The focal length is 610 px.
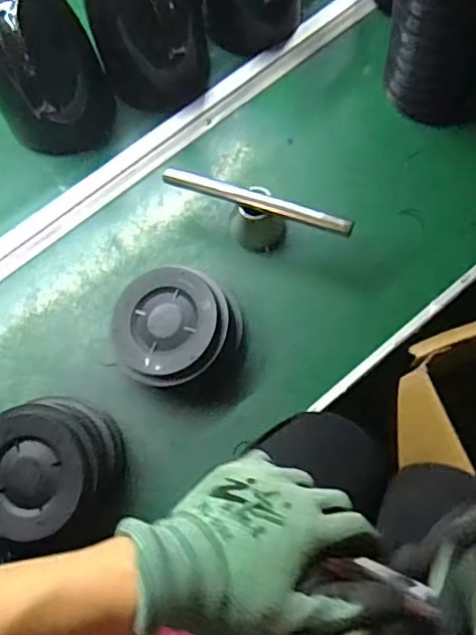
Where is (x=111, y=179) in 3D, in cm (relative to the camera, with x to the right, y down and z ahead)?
(-14.6, -16.1, 70.2)

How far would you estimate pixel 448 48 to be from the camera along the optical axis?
2.071 feet

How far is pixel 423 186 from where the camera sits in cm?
67.4

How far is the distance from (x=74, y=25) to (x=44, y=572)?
55.8 cm

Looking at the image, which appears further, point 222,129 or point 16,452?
point 222,129

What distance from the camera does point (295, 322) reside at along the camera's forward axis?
2.130 feet

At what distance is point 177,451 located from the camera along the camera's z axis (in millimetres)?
606

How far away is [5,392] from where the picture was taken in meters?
0.630

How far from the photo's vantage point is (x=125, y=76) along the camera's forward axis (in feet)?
2.332

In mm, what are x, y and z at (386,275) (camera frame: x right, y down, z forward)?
(159, -45, 649)

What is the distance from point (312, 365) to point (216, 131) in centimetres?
30.2

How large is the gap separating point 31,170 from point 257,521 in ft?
1.820

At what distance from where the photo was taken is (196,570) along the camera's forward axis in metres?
0.314

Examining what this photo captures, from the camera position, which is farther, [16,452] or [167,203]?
[167,203]

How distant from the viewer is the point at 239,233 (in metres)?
0.662

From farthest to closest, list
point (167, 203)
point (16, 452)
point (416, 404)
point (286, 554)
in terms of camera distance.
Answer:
point (167, 203), point (416, 404), point (16, 452), point (286, 554)

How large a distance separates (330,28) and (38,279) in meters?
0.471

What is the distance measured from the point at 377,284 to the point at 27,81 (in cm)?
40.6

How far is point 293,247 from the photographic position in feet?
2.191

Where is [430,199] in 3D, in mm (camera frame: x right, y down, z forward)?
(213, -131, 669)

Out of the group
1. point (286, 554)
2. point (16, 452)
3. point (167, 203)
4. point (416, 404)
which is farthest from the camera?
point (167, 203)

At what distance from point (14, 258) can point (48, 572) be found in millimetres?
460

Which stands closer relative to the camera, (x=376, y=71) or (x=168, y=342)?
(x=168, y=342)
